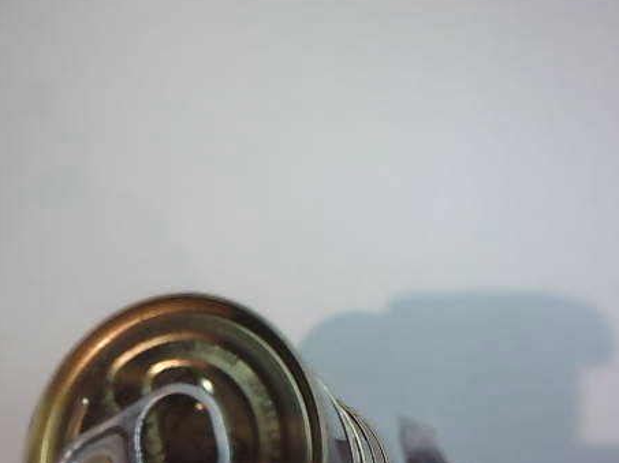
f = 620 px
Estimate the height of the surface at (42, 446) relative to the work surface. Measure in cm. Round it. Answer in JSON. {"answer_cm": 18}
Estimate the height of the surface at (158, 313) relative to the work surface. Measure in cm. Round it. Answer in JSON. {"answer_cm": 17}
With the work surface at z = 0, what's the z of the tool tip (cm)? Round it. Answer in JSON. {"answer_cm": 18}
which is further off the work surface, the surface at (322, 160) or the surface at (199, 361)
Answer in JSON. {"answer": "surface at (199, 361)"}
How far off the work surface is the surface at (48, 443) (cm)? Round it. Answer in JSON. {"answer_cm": 18}
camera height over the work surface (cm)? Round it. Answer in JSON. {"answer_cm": 28}
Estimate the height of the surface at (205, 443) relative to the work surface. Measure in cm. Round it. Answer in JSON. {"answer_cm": 17}
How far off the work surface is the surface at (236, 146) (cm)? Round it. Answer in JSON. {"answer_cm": 0}
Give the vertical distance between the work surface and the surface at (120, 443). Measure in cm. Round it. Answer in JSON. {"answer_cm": 18}
